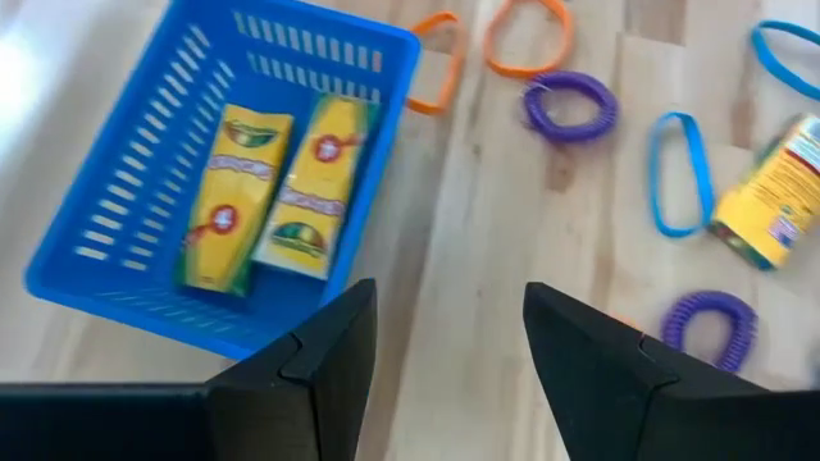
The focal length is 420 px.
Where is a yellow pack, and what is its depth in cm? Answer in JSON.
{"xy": [246, 159], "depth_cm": 20.7}
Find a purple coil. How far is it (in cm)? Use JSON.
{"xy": [556, 81], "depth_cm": 24.2}
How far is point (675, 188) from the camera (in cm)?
23.5
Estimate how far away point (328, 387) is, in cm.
6.6
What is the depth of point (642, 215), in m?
0.230
